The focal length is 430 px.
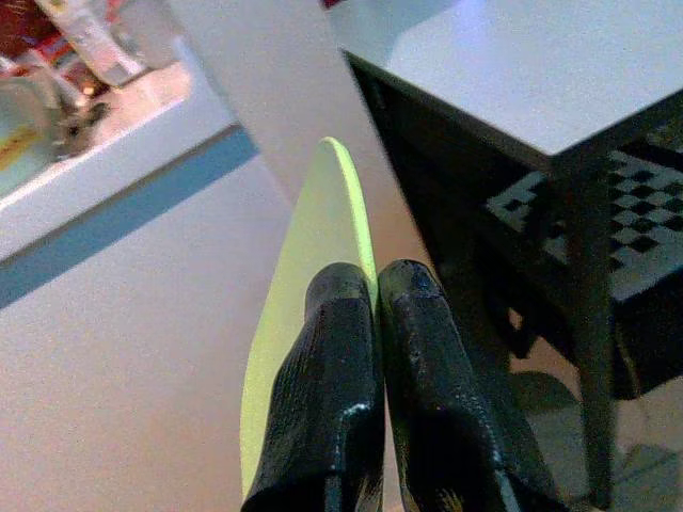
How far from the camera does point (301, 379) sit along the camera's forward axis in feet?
0.208

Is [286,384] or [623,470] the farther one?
[623,470]

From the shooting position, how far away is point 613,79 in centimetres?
23.8

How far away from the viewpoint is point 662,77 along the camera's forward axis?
21.9 centimetres

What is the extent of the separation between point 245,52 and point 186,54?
4.0 cm

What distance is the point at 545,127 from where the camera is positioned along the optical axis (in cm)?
23.4

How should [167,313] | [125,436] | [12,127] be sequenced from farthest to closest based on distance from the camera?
1. [125,436]
2. [167,313]
3. [12,127]

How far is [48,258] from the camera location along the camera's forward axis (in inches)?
14.48

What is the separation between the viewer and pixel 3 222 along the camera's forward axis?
330 mm

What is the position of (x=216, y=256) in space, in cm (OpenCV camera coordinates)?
(-11.7, 0.3, 40.4)

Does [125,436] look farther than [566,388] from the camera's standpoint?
No

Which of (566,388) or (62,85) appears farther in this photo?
(566,388)

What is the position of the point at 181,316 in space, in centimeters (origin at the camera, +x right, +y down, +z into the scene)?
(-16.0, 6.3, 43.6)

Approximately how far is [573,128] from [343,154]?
6.01 inches

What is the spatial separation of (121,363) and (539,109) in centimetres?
45.0

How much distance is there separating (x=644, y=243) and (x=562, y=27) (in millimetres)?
545

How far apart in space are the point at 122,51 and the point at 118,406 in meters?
0.484

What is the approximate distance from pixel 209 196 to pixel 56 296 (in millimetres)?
172

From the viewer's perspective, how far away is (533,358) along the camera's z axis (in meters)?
0.900

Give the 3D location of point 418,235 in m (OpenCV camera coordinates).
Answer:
(0.080, -0.019, 0.438)

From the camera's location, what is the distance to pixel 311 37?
30.5cm

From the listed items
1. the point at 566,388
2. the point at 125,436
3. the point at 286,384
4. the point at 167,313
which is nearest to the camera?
the point at 286,384

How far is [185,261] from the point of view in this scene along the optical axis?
1.313 feet
